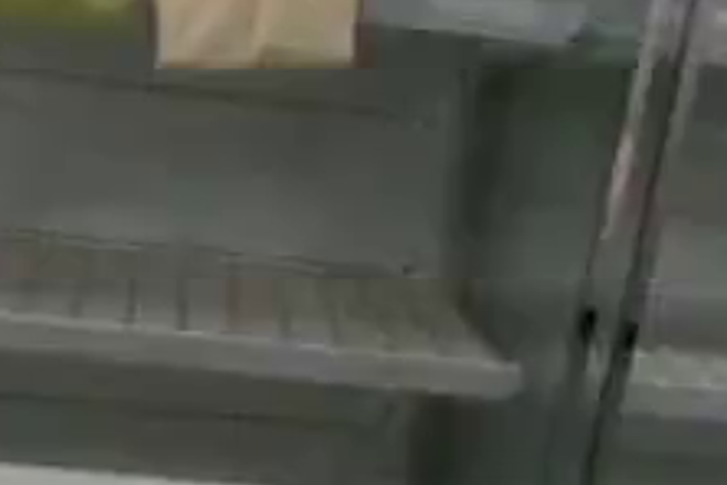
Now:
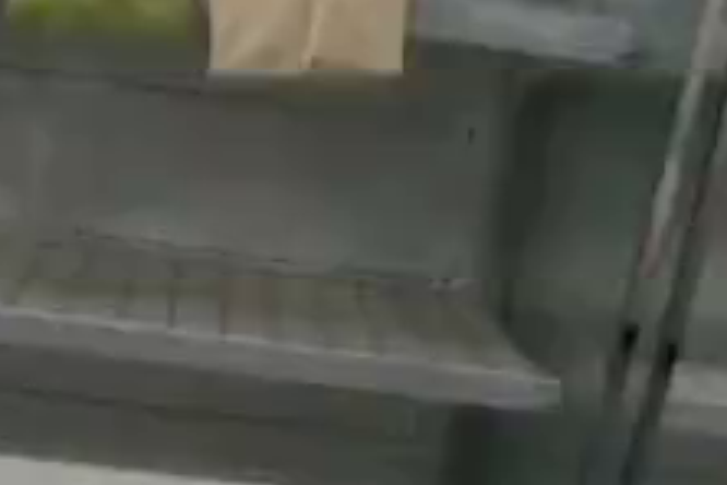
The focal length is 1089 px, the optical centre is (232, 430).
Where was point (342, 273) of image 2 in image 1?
[302, 265]
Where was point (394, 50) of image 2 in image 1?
[345, 37]
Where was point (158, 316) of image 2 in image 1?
[114, 313]
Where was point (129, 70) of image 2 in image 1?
[80, 65]
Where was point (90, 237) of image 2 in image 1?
[46, 236]
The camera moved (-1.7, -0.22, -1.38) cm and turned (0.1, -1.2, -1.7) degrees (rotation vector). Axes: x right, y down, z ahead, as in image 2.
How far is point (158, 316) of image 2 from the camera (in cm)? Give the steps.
Same point in image 1: (114, 313)
Lens distortion: small
Without the rotation = (114, 313) rotated by (-0.1, 1.2, 1.7) degrees = (141, 312)
Shift in x = 141 − 158 = -17 px
Pixels from centre = 141 − 232 = -91 px
Depth = (focal length × move right − pixels from centre × move ahead) ÷ shift = (1089 × (-1.7) − (-91) × (-1.38)) ÷ (-17) = (-1851.3 − 125.58) ÷ (-17) = -1976.88 ÷ (-17) = 116.3 cm
